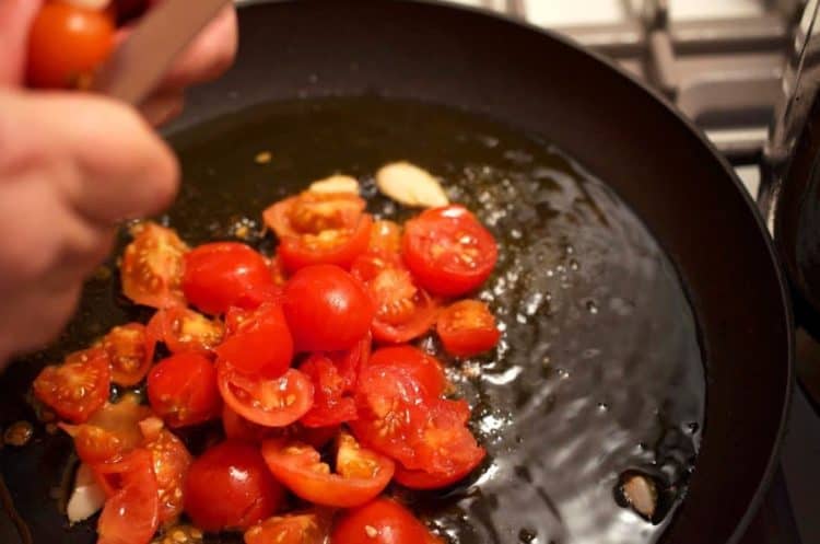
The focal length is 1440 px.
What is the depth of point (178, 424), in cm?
34.8
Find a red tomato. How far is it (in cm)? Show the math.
Position in the image: (318, 474)
Edge pixels: (265, 460), (389, 481)
Size in the image = √((389 - 265)² + (481 - 460)²) = 126 px
Physical size ≈ 2.9 cm
Distance from the camera = focal length · physical size / size in the image = 1440 · 2.9 / 126 = 33.1 cm
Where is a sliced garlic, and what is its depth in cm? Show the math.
Position in the image: (410, 185)
Edge pixels: (376, 173), (448, 200)
Size in the image = √((448 - 376)² + (200 - 173)²) = 77 px
Physical size ≈ 2.2 cm
Distance from the camera = focal length · physical size / size in the image = 1440 · 2.2 / 77 = 41.1 cm
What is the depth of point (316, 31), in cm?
43.9
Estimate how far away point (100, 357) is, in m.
0.36
